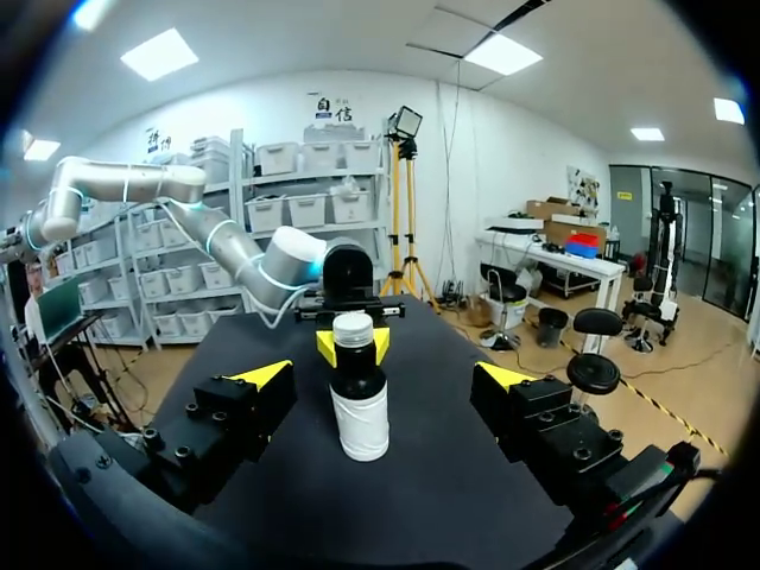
Give me the depth of the cap at pixel (352, 329). Don't use digits. Answer: Two hundred twenty-seven millimetres
What would you say the width of the cap at pixel (352, 329) is? Don't use digits. Answer: Thirty-seven millimetres
Estimate the camera's range to the bottle at pixel (358, 386). Don't use digits. Answer: Two hundred thirty-one millimetres
